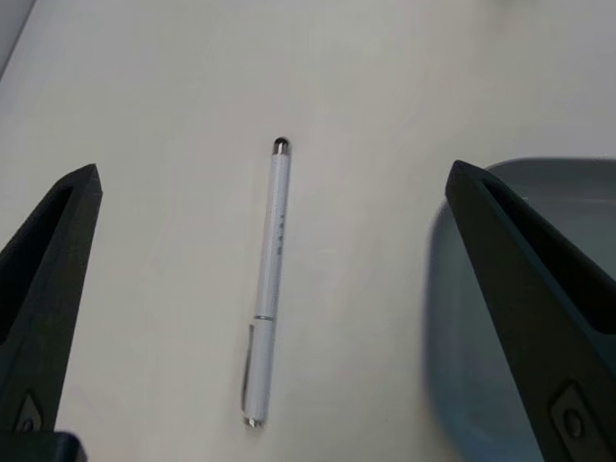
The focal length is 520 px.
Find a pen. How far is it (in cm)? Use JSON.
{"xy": [267, 280], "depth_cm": 25.3}
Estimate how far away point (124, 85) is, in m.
0.312
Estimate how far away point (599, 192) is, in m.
0.219
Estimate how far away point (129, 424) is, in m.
0.249
